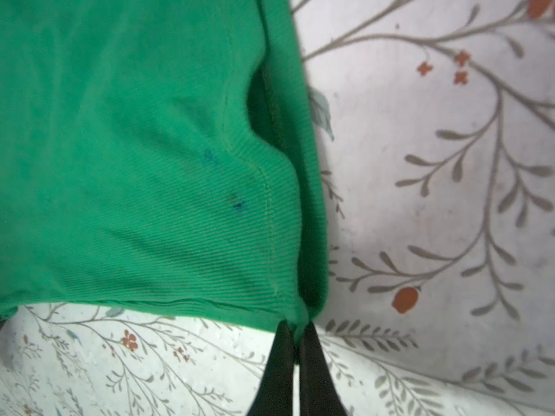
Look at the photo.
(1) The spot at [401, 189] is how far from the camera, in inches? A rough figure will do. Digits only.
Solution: 3
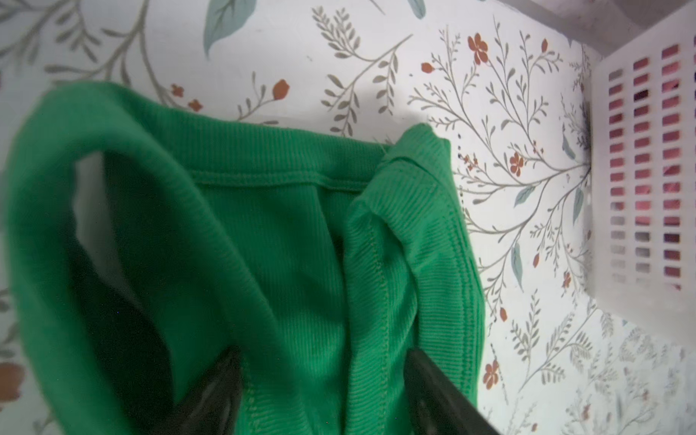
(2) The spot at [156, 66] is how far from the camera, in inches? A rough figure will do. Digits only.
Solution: 3
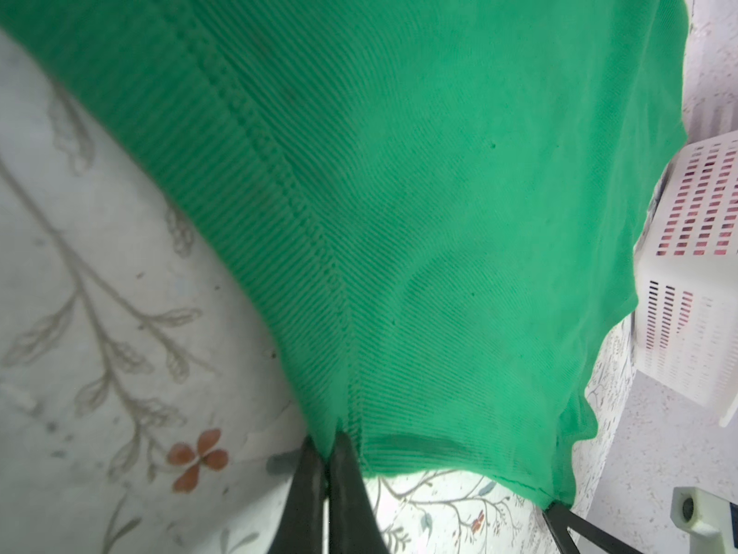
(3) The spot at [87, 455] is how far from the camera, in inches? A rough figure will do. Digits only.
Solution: 2
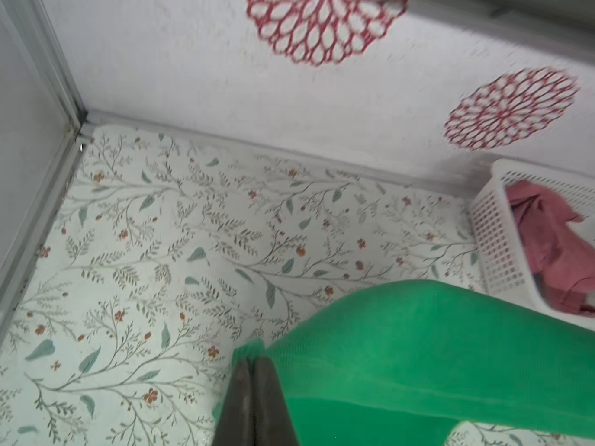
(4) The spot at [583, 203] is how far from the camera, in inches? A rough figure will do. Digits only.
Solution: 27
